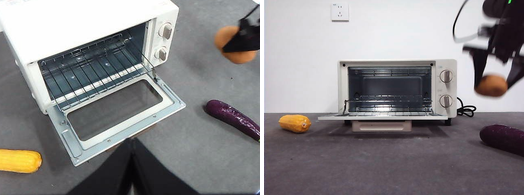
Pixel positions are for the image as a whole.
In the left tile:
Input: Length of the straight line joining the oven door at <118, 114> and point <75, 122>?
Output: About 11.0 cm.
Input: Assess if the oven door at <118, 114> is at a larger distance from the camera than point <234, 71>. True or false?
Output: False.
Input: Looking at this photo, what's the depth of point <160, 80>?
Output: About 65.8 cm.
